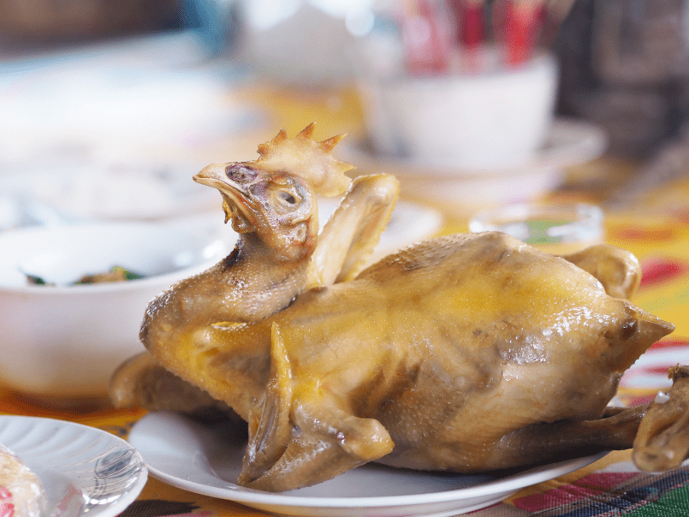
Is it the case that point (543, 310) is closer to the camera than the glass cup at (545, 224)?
Yes
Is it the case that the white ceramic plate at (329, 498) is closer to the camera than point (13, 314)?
Yes
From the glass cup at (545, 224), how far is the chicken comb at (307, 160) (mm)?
272mm
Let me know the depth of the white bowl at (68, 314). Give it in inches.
26.7in
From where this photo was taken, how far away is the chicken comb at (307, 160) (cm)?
59.2cm
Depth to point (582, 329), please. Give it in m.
0.573m
